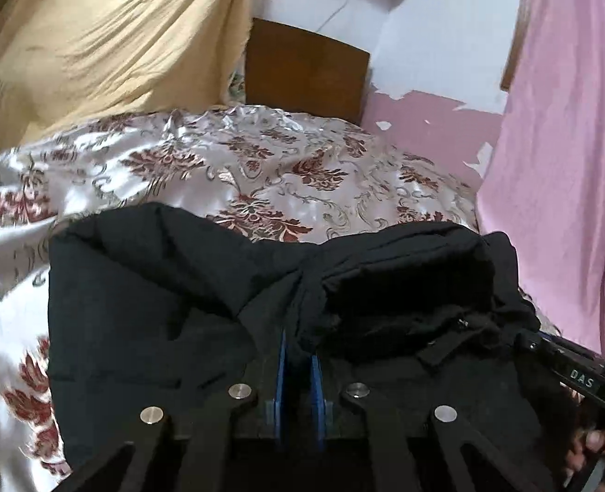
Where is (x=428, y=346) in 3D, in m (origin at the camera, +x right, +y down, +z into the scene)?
(0.075, 0.059, 0.150)

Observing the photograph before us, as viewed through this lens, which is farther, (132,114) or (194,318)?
(132,114)

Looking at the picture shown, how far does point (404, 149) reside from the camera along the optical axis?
130.2 cm

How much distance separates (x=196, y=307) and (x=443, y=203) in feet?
2.36

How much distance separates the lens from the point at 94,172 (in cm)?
36.3

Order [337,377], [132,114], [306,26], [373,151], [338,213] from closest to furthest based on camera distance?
[337,377], [338,213], [132,114], [373,151], [306,26]

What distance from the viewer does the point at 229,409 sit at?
0.209 ft

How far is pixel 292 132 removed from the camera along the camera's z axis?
1.08 meters

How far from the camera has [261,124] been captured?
3.544 ft

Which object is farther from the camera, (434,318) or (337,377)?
(434,318)

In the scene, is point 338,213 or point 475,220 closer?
point 338,213

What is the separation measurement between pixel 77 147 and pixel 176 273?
1.477 ft

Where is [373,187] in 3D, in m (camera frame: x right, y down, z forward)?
(0.173, -0.144, 0.676)

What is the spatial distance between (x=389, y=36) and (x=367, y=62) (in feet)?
0.78

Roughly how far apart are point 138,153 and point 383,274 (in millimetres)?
503

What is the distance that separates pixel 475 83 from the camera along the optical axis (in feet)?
2.90

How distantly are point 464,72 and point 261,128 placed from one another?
2.999 ft

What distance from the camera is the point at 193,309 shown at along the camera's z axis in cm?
17.0

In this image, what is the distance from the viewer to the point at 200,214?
385 mm

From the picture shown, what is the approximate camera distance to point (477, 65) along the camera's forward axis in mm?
849

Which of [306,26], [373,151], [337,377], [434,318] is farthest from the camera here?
[306,26]

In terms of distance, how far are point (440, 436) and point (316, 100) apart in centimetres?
158.9

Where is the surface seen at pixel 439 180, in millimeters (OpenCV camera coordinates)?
(457, -224, 864)
